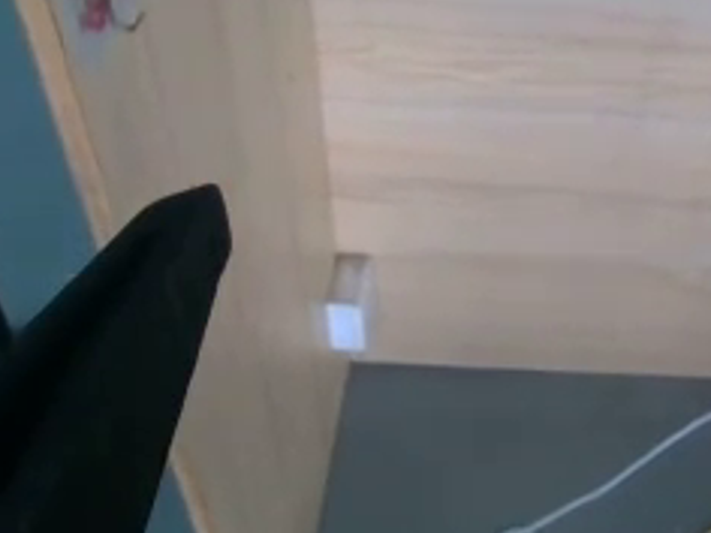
Along the optical axis, the spot at pixel (37, 275) lies beyond the spot at pixel (625, 486) by 27.3 centimetres.
Looking at the spot at pixel (128, 106) and the spot at pixel (323, 49), the camera sits closer to the spot at pixel (128, 106).
The distance from the spot at pixel (323, 49) to the spot at pixel (37, 275) is 64.6 centimetres.
Of the spot at pixel (311, 88) and the spot at pixel (661, 380), the one nearer the lens is the spot at pixel (311, 88).
In camera coordinates, the spot at pixel (607, 182) has a depth of 109.1 centimetres.
The Euclidean distance from the spot at pixel (607, 182) to the spot at pixel (625, 486) measures 38.4 centimetres.
Straight-line distance, the spot at pixel (661, 380) to the spot at pixel (311, 88): 61.7 centimetres.
